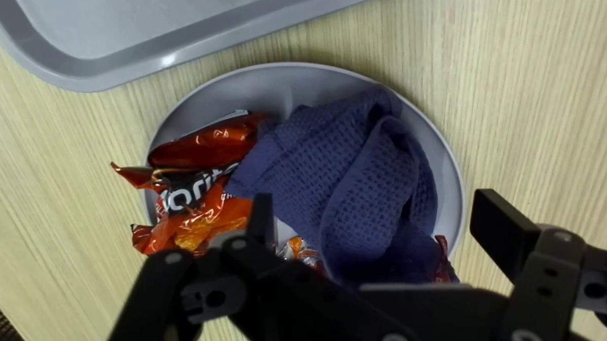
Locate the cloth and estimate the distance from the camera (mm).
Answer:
[343,181], 217 mm

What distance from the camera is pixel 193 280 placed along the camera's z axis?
0.339 ft

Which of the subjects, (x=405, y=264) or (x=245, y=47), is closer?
(x=405, y=264)

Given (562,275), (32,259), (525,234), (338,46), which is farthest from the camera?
(32,259)

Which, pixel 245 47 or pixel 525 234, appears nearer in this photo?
pixel 525 234

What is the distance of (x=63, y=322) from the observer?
45.5 cm

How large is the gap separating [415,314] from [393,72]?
20.0 centimetres

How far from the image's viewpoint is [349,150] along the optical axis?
21.6 centimetres

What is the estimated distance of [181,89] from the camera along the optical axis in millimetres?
277

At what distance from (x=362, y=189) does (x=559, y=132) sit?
15.9cm

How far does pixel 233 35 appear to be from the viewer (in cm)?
23.5

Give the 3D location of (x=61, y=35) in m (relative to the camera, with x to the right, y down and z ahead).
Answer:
(-0.173, -0.097, 0.262)

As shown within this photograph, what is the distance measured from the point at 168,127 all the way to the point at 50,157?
13.0cm

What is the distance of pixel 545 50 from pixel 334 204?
169 millimetres

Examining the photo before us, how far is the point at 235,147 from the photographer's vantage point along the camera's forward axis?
254mm

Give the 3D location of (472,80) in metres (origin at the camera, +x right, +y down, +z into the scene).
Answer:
(0.115, -0.062, 0.250)

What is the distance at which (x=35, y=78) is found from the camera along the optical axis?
285 millimetres

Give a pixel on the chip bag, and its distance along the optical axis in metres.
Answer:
(193, 188), 0.235 metres

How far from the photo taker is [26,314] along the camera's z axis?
0.46 metres
